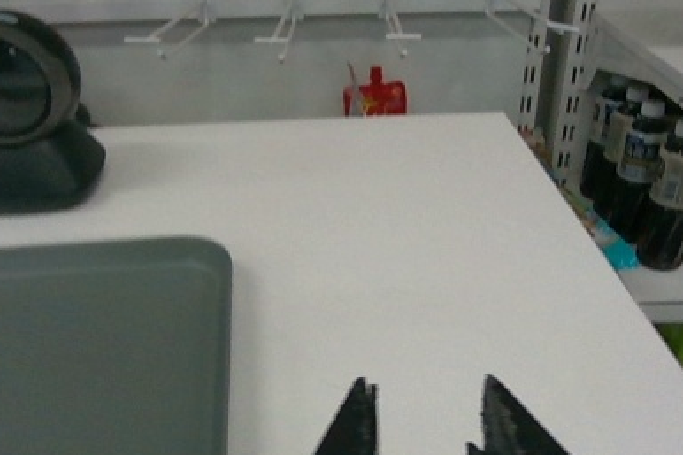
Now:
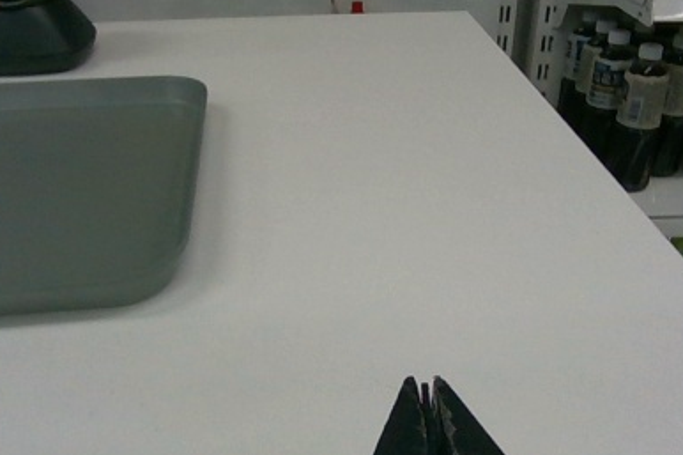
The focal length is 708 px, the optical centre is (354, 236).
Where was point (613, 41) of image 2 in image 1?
[646, 113]
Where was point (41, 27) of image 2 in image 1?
[47, 164]
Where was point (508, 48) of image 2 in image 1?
[533, 112]
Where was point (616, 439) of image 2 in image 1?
out of view
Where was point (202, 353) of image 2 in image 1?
out of view
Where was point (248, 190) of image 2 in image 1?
[285, 411]
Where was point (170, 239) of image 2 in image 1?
out of view
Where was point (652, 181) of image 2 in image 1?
out of view
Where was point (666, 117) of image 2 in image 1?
out of view
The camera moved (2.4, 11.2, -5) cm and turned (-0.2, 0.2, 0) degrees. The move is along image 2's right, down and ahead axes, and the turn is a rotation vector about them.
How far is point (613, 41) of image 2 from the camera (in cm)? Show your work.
In image 1: (646, 113)
Lens distortion: small
With the camera's turn undone = (646, 113) rotated by (0.2, -0.2, 0) degrees = (643, 111)
Shift in y = 111 − 41 = 70 px
Pixels from centre = 111 − 236 = -125 px
Depth = (focal length × move down − pixels from centre × move ahead) / shift = (708 × 11.2 − (-125) × (-5)) / 70 = (7929.6 − 625) / 70 = 7304.6 / 70 = 104.4 cm
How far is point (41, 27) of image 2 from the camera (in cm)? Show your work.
In image 1: (47, 164)
Lens distortion: small
With the camera's turn undone = (47, 164) rotated by (0.2, -0.2, 0) degrees = (44, 161)
Shift in y = 161 − 27 = 134 px
Pixels from centre = 161 − 236 = -75 px
Depth = (focal length × move down − pixels from centre × move ahead) / shift = (708 × 11.2 − (-75) × (-5)) / 134 = (7929.6 − 375) / 134 = 7554.6 / 134 = 56.4 cm
